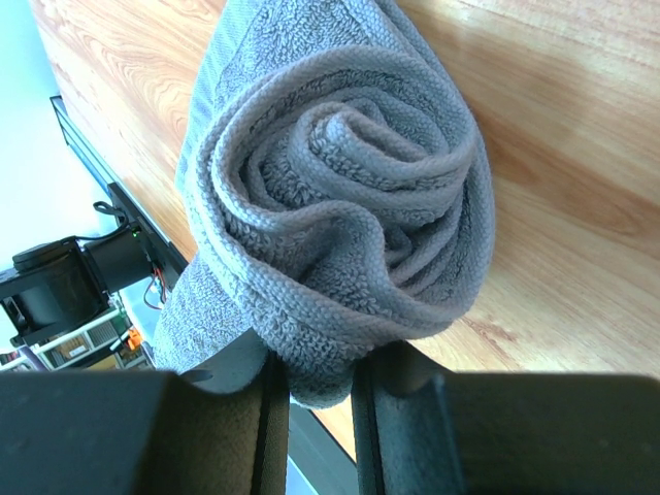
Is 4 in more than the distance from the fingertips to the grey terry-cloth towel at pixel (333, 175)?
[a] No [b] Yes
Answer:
[b] Yes
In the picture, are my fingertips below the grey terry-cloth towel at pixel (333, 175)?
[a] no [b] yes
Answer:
[b] yes
